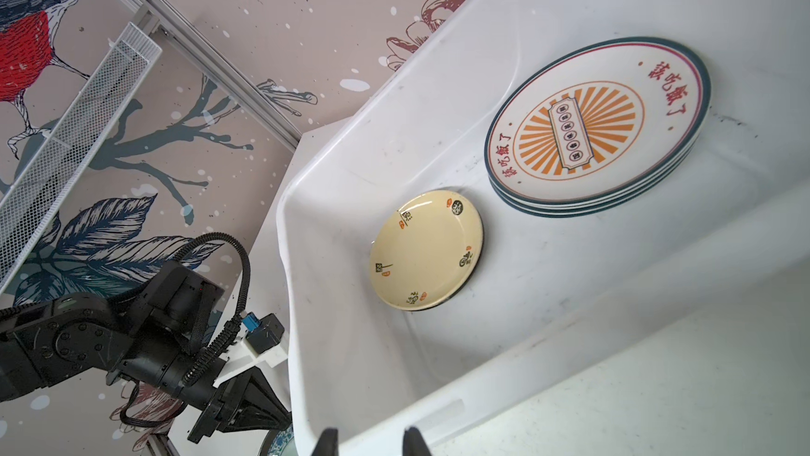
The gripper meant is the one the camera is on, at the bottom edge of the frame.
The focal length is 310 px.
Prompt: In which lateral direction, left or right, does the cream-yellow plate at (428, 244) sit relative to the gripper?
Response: right

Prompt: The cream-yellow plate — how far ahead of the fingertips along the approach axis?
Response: ~0.301 meters

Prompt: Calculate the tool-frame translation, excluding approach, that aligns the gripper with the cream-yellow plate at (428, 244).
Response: right 0.078 meters, down 0.070 meters

